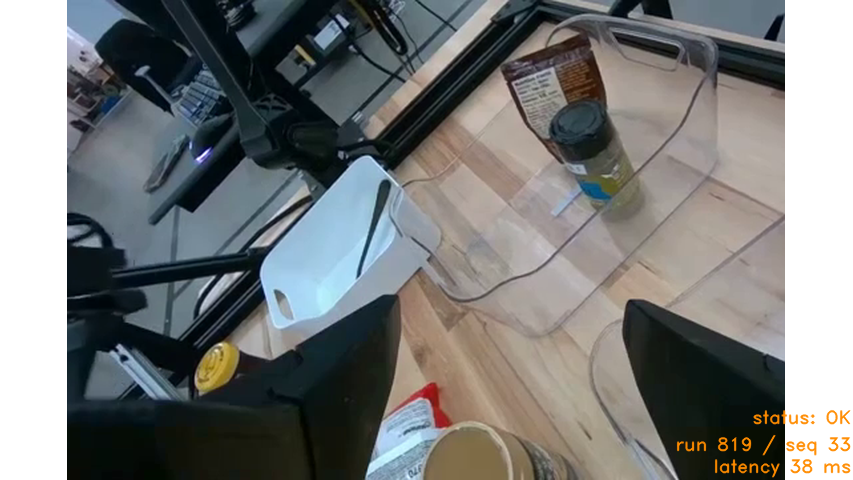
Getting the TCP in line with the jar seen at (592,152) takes 7.7 cm to the right and 0.5 cm up.
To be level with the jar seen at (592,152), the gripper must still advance 22.8 cm.
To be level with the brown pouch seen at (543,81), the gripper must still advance 30.0 cm.
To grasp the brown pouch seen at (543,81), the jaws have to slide right.
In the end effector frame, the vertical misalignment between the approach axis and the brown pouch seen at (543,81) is 5.5 cm up.
